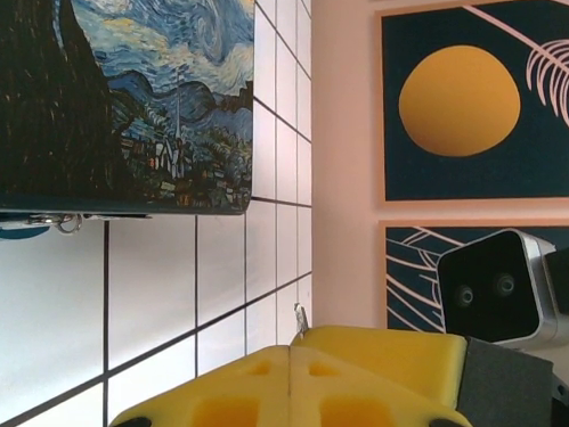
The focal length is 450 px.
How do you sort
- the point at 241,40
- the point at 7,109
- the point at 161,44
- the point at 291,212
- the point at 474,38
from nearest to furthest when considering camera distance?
the point at 7,109 < the point at 161,44 < the point at 241,40 < the point at 291,212 < the point at 474,38

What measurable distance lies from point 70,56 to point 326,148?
2.168 ft

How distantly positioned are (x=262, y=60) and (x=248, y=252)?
0.202 meters

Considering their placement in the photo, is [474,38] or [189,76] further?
[474,38]

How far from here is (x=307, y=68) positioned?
0.682 metres

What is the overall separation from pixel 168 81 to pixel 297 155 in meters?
0.477

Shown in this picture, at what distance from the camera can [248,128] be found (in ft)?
0.687

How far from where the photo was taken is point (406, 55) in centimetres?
72.8

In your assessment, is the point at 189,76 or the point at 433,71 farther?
the point at 433,71

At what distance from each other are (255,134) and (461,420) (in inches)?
15.80

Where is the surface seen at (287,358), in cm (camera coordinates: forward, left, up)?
(8.5, -0.1, -2.7)

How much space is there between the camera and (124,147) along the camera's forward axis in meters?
0.119

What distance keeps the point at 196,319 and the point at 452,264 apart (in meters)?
0.194

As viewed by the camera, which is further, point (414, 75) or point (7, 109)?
point (414, 75)

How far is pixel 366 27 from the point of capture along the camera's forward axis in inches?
29.31

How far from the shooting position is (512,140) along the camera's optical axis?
0.683 meters

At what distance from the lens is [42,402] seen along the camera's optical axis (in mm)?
186

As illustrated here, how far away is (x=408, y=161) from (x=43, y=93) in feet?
2.226

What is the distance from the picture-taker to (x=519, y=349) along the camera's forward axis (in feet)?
0.546

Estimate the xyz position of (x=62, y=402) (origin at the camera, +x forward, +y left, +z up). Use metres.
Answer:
(0.196, 0.097, -0.083)

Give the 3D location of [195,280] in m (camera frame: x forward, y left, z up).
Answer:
(0.322, 0.063, -0.048)

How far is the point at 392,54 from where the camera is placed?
0.733 meters

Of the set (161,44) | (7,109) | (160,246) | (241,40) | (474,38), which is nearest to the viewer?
(7,109)
